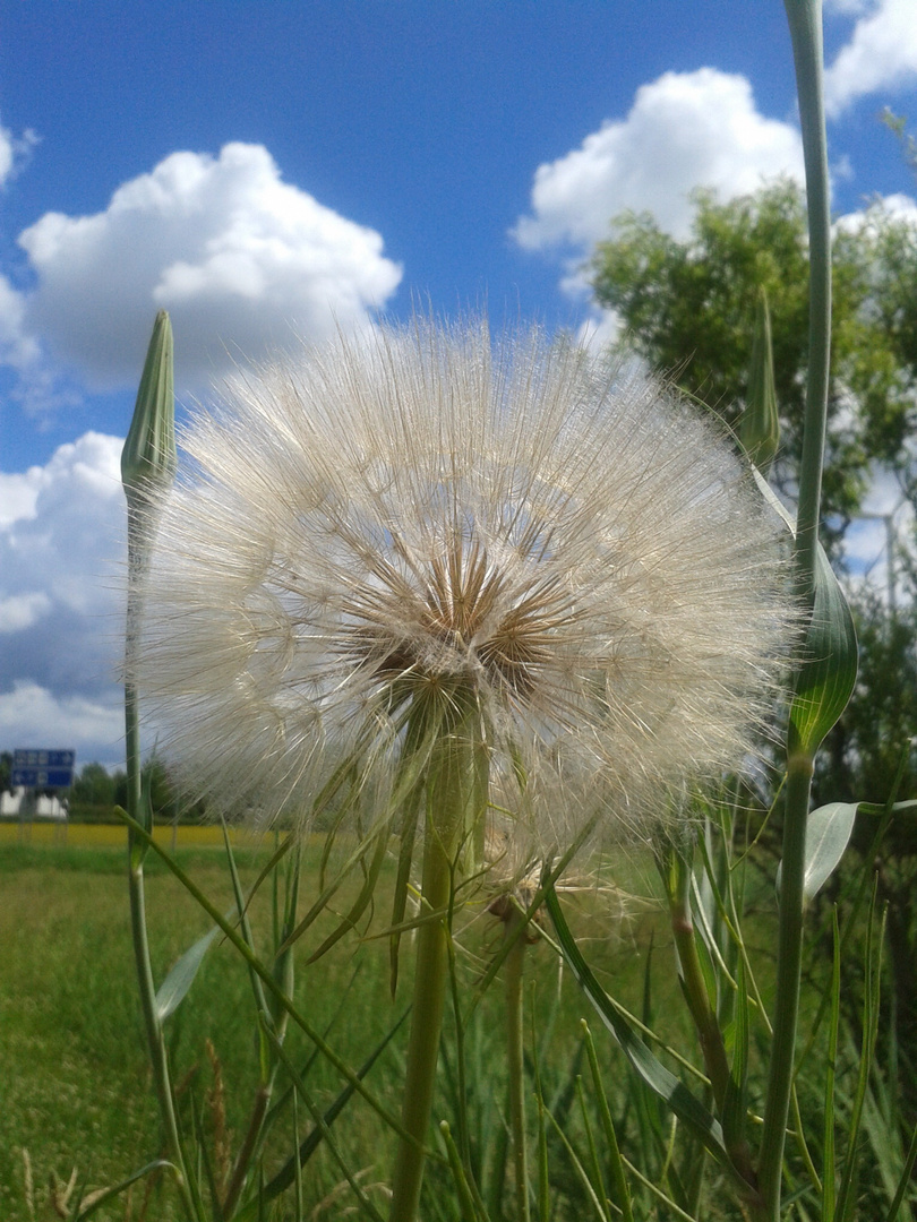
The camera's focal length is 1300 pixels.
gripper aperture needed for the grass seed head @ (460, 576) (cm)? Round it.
Approx. 11 centimeters
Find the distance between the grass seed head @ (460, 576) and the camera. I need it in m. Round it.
Approx. 0.22 meters
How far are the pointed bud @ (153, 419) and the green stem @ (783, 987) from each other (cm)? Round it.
Approx. 14 centimeters
